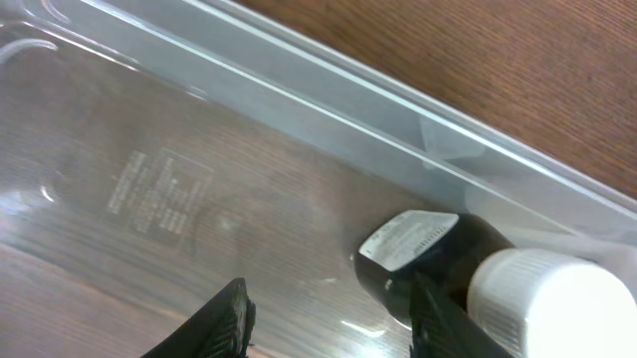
Q: lateral offset of the dark bottle at pixel (432,244) from the end effector's fingertips. A rough figure will do. Estimate: 44 mm right.
In gripper-forward terms, how far away is the dark bottle at pixel (432,244) from the tips? A rough figure will do. 28 mm.
